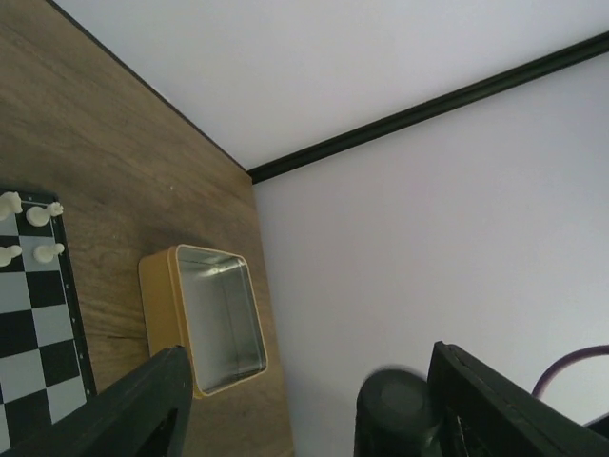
Distance of the point at (447, 261) relative to the point at (352, 311) (millimetres)? Number only.
222
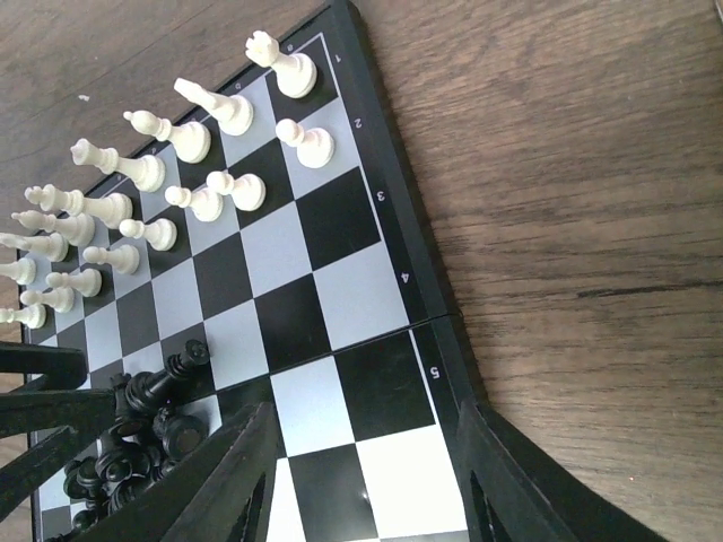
Distance of the point at (121, 247) relative to the point at (451, 81) (millimetres)? Number only.
178
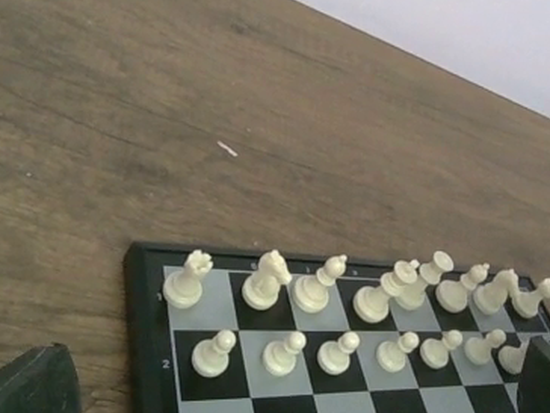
Distance of the point at (443, 350) relative to the point at (157, 96) (millimetres)? Number only.
231
